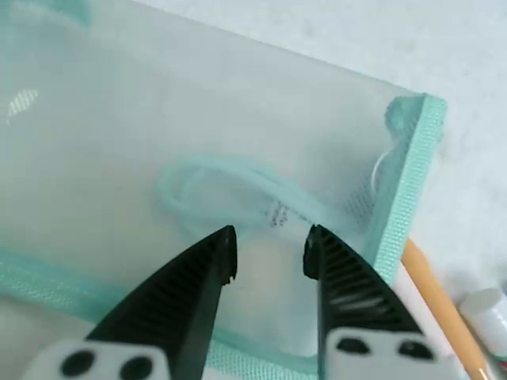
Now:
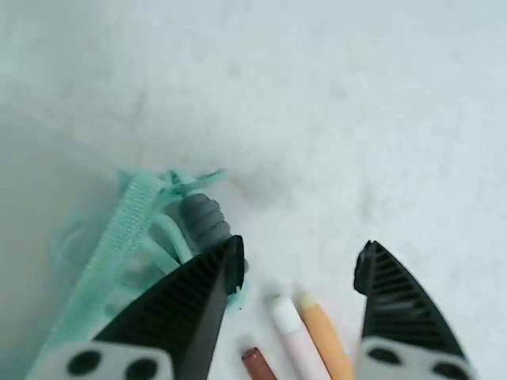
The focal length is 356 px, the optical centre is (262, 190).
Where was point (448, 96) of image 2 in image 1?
out of view
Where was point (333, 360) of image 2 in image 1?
[440, 313]
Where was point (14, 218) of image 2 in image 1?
[135, 175]
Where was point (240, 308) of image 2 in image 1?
hidden
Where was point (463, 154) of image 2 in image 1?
out of view
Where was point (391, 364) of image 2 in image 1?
on the gripper
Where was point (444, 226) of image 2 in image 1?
out of view
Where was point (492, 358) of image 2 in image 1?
out of view
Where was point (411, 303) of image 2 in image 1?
on the gripper
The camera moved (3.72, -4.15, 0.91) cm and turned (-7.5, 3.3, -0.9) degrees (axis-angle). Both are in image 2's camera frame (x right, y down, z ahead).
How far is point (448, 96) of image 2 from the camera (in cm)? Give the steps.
In image 1: out of view, so can't triangulate
Depth by eye ~ 19.9 cm
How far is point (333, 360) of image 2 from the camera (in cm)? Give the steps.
In image 1: (440, 313)
Lens distortion: small
With the camera's turn undone = (440, 313) rotated by (7.5, -3.3, 0.9) degrees = (408, 263)
Disparity in y = 263 - 360 = -97 px
Pixels from centre = 263 - 190 = 73 px
Depth = (focal length * move down - pixels from centre * move ahead) / disparity = (356 * (-4.15) - 73 * 0.91) / (-97) = (-1477.4 - 66.43) / (-97) = -1543.83 / (-97) = 15.9 cm
